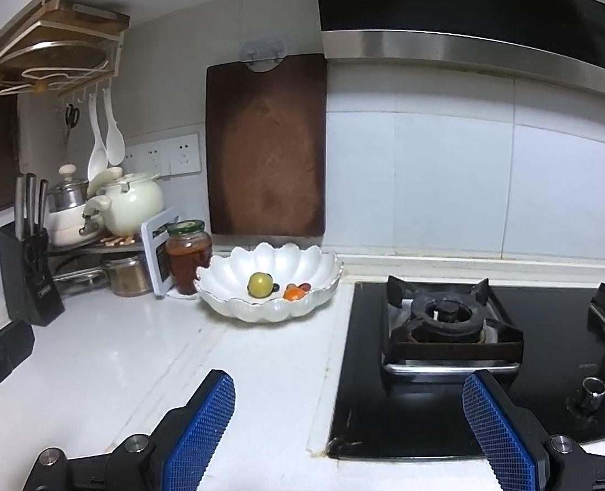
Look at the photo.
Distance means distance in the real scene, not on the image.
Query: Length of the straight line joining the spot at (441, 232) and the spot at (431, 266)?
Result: approx 7.9cm
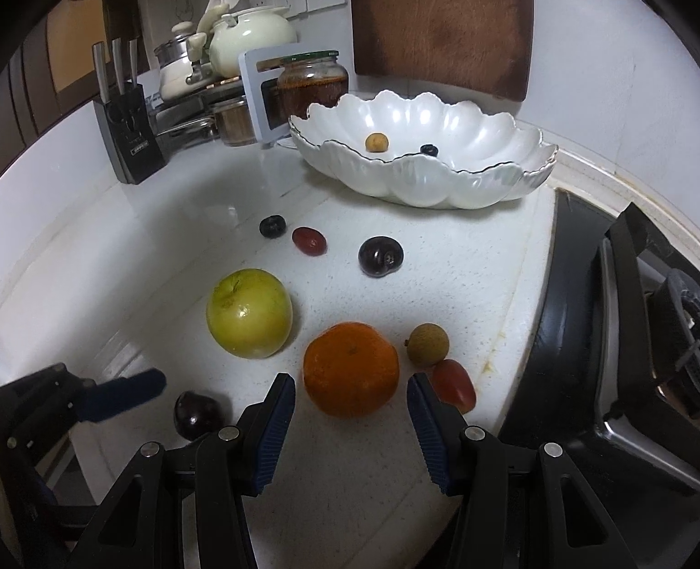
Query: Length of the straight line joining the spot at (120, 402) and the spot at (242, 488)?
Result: approx 10.3cm
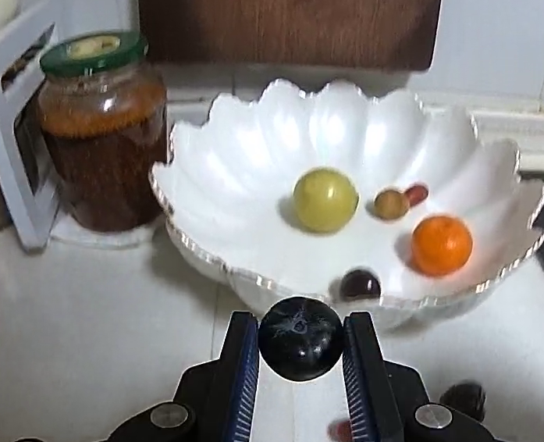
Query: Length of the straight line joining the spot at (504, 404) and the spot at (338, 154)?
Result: approx 27.5cm
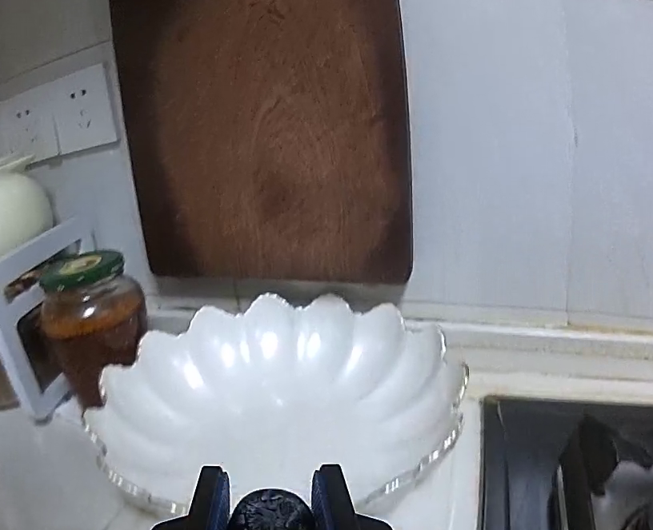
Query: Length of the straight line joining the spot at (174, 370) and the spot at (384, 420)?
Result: approx 19.2cm
